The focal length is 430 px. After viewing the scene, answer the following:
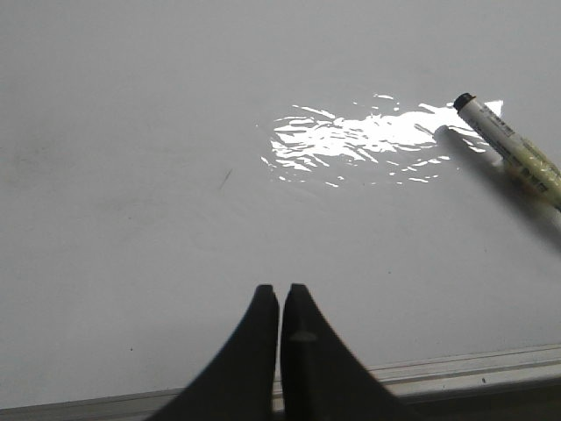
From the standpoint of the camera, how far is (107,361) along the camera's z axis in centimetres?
23.7

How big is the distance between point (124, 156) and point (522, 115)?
0.273m

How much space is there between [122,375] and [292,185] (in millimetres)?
146

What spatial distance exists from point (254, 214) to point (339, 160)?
0.221ft

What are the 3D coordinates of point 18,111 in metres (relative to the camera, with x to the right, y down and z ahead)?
(-0.175, -0.054, 0.291)

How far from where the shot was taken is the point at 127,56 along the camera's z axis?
0.311 m

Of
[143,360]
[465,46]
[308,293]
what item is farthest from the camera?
[465,46]

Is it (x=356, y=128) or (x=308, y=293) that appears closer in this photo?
(x=308, y=293)

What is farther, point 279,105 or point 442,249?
point 279,105

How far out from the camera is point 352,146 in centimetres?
29.1

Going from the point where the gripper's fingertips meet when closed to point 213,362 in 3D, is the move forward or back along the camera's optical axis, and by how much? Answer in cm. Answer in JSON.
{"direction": "back", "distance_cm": 4.0}

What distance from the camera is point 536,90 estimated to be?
0.311 metres

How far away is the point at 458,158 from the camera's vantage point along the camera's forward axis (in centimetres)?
29.0

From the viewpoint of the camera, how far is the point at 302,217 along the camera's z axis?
0.890 feet

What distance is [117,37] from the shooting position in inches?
12.43

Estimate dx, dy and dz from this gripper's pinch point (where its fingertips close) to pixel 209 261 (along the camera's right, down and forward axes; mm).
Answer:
(-43, 8, 143)

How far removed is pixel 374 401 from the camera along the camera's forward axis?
0.219ft

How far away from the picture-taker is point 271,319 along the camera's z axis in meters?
0.092

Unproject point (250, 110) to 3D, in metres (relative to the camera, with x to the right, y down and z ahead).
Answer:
(-0.021, -0.057, 0.299)

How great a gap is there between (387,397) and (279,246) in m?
0.197

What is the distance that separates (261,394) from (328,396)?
0.010 meters

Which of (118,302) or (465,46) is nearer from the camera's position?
(118,302)

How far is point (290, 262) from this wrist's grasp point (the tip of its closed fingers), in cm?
14.5

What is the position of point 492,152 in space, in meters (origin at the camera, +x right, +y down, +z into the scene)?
(0.141, -0.027, 0.291)

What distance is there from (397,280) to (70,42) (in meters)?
0.277

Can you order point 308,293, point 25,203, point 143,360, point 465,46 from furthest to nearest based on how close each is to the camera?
1. point 465,46
2. point 25,203
3. point 143,360
4. point 308,293

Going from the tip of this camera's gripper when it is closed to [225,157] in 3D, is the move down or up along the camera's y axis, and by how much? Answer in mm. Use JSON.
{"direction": "up", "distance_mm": 57}
